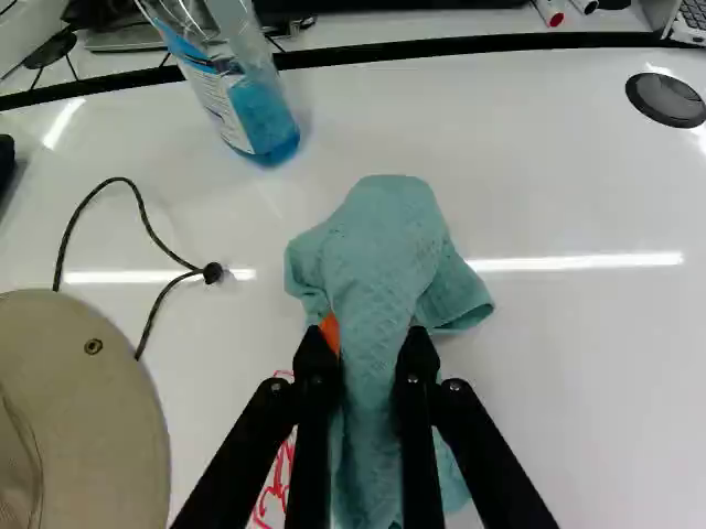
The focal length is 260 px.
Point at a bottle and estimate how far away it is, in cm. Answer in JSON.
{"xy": [214, 38], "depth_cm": 17.3}
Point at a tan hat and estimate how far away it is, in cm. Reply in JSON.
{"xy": [84, 446], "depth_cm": 17.8}
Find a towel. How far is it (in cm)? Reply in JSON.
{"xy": [381, 265], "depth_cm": 12.3}
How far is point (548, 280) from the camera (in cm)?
21.5
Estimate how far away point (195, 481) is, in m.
0.176
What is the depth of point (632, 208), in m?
0.235
